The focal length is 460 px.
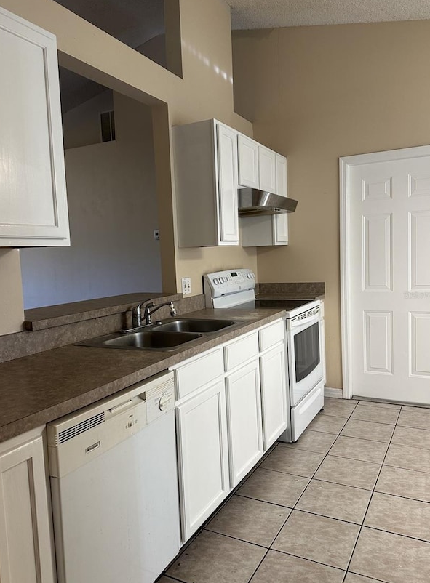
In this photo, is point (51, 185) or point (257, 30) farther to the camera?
point (257, 30)

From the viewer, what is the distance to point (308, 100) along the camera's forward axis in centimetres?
399

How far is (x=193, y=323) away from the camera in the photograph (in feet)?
9.26

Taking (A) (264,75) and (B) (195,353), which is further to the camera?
(A) (264,75)

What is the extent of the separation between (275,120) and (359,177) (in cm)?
92

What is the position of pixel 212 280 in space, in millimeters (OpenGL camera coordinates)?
(-22, 77, -3374)

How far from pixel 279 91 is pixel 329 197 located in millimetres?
1062

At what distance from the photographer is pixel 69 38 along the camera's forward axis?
2203 mm

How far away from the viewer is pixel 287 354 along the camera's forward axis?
3140 millimetres

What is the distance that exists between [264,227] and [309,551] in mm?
2549

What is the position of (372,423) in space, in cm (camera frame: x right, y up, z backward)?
(119, -100, -349)

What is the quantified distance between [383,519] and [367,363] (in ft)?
6.15

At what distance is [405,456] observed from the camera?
2.92 m

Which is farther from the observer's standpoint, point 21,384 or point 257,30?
point 257,30

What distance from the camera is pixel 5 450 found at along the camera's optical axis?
1147mm

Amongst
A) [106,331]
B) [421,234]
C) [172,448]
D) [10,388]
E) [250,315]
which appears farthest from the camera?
[421,234]

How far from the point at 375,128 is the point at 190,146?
1.70 meters

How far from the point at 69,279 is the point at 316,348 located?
3210 millimetres

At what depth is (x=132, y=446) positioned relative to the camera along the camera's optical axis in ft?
5.19

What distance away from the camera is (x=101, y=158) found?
17.1 ft

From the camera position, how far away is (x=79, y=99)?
5434 mm

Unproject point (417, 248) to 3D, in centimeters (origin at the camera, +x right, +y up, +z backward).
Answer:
(162, 34, -370)

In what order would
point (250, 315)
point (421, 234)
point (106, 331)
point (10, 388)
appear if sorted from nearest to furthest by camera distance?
point (10, 388) < point (106, 331) < point (250, 315) < point (421, 234)
